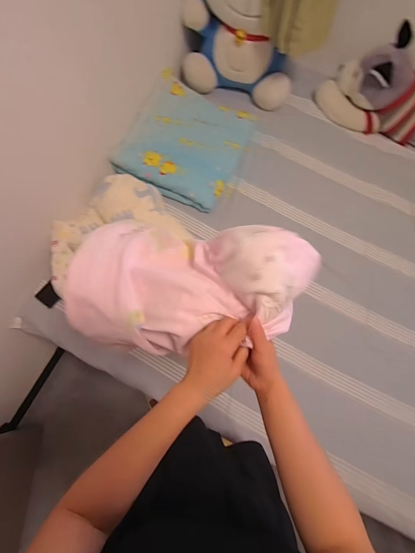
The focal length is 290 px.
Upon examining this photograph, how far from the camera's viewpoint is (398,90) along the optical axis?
3.536 feet

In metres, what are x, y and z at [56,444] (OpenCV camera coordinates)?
(-0.681, 0.760, 1.254)

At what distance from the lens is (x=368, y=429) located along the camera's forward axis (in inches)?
34.05

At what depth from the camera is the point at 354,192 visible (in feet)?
3.64

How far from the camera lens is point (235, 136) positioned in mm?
1116

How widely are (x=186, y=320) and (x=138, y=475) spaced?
213mm

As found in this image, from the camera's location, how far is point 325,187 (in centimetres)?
114.2

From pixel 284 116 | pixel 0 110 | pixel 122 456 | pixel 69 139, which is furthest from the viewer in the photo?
pixel 284 116

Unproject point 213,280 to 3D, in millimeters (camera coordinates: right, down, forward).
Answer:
(9, 8, 477)

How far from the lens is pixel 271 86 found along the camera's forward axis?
3.821 ft

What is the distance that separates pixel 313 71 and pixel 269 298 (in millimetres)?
1285

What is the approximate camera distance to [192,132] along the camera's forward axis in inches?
43.78

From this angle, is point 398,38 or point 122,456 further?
point 398,38

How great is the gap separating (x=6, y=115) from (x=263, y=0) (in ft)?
2.69

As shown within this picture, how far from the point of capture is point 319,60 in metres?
1.25

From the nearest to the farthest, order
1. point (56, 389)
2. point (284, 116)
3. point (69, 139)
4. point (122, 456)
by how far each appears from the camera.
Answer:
point (122, 456) → point (69, 139) → point (284, 116) → point (56, 389)

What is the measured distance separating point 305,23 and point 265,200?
0.49 metres

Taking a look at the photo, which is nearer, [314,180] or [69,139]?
[69,139]

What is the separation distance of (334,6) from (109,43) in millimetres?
693

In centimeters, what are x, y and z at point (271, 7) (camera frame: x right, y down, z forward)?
(18.6, -78.3, 91.1)

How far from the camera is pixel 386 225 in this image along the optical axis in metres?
1.11

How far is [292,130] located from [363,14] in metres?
0.46

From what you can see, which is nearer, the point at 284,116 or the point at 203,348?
the point at 203,348
